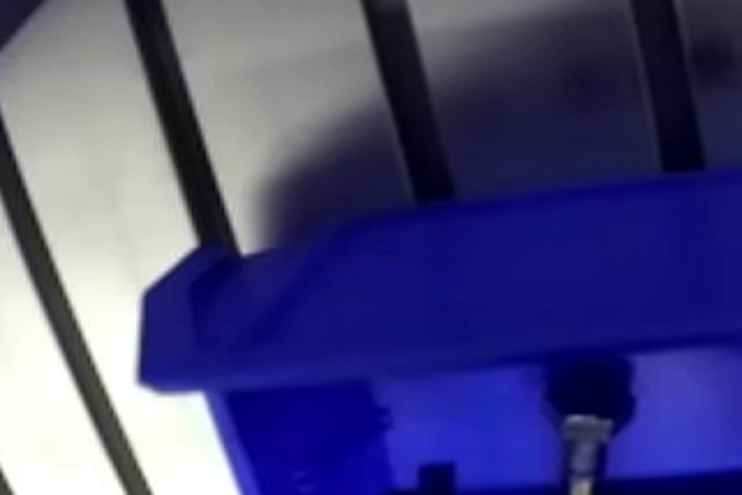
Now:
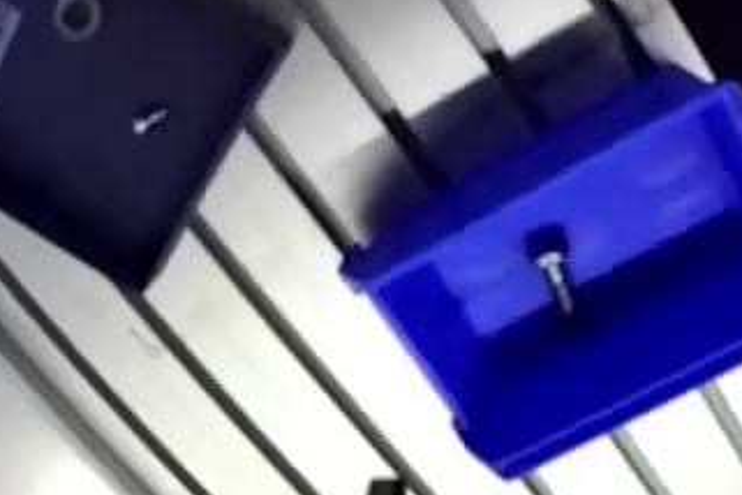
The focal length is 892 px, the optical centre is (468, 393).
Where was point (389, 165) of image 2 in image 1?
[350, 110]
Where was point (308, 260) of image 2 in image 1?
[137, 227]
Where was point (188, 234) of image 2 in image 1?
out of view
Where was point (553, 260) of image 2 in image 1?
[592, 431]
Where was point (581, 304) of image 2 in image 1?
out of view
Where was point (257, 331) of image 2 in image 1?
[26, 319]
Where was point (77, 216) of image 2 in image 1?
out of view
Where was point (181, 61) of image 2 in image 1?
out of view
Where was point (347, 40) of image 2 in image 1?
out of view
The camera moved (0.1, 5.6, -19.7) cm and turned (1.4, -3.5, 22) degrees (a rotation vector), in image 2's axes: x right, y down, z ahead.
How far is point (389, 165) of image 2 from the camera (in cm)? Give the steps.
Match in image 1: (350, 110)
Lens distortion: too large to triangulate
Depth by eye ≈ 37.1 cm
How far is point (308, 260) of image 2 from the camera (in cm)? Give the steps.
Match in image 1: (137, 227)
Lens distortion: too large to triangulate
Depth by eye ≈ 39.2 cm
